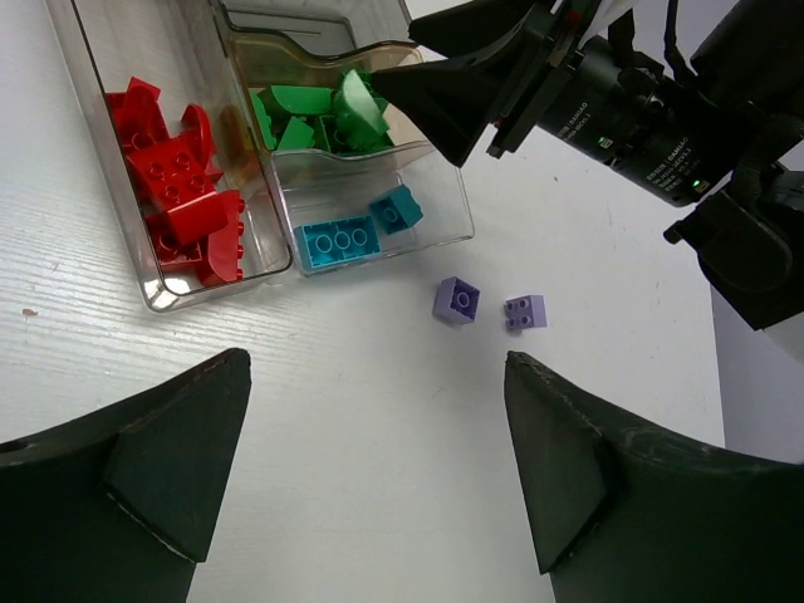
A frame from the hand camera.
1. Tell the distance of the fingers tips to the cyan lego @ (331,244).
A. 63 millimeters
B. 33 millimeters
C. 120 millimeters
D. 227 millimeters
D. 227 millimeters
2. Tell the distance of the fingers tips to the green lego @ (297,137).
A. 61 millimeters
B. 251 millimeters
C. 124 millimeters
B. 251 millimeters
